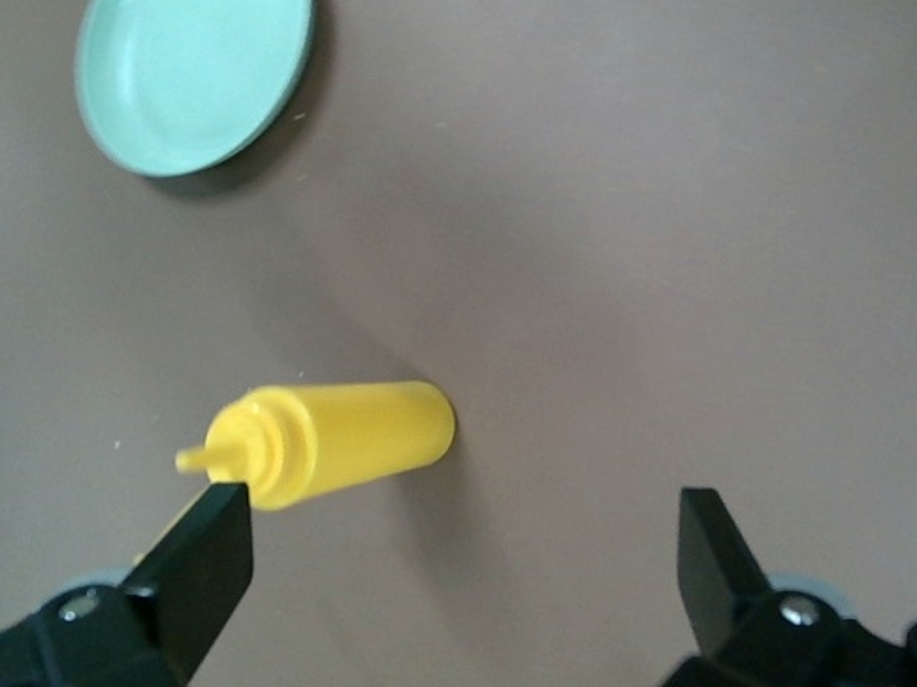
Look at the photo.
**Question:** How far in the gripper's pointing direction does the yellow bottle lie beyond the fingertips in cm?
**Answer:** 13.7 centimeters

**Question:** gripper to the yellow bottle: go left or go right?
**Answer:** Left

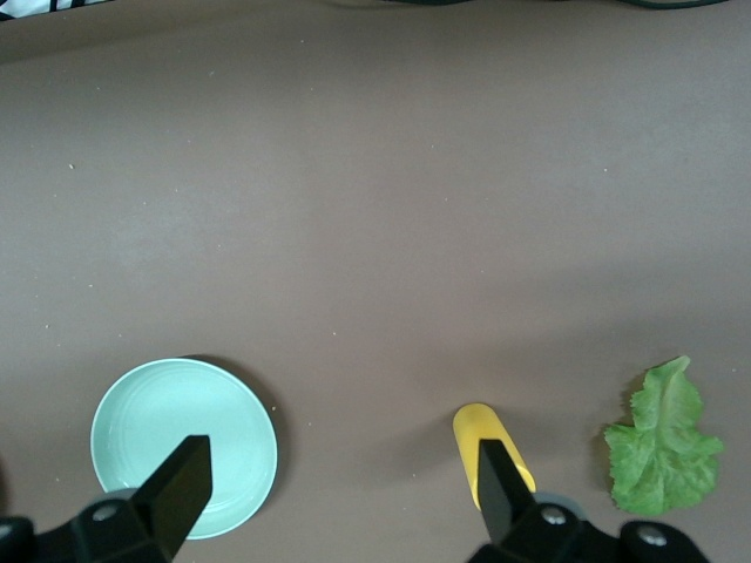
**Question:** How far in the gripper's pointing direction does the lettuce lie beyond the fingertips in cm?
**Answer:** 28.0 centimeters

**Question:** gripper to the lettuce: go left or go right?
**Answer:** Right

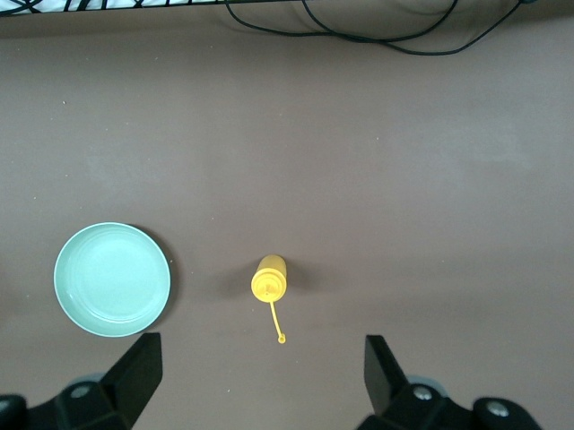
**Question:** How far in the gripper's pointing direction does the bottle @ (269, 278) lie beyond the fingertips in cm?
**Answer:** 29.3 centimeters

